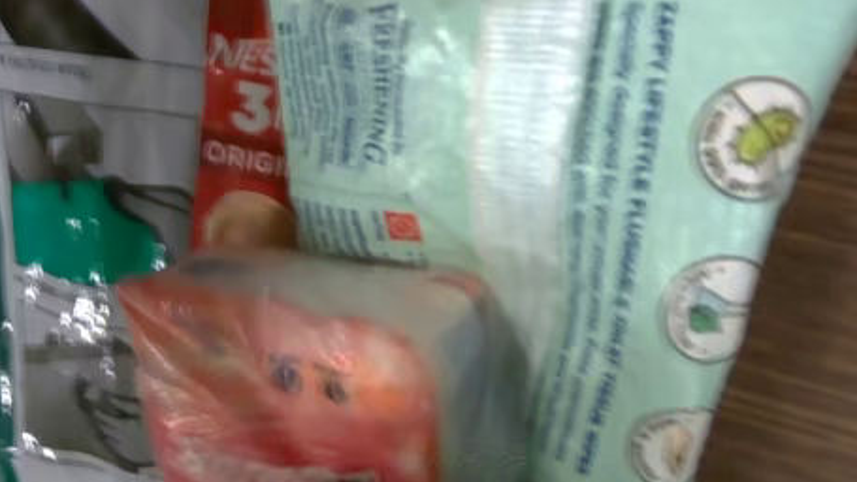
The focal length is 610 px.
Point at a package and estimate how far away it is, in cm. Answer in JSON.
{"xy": [332, 375], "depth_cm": 7.2}
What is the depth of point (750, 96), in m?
0.065
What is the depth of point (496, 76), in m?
0.072
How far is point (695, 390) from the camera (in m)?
0.072
